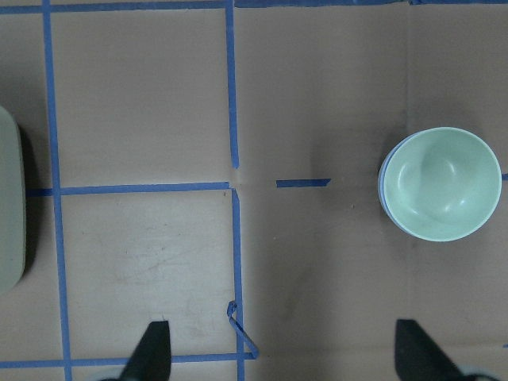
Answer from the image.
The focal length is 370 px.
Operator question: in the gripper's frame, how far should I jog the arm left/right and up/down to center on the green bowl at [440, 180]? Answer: right: 225 millimetres, up: 36 millimetres
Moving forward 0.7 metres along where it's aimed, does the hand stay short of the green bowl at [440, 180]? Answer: no
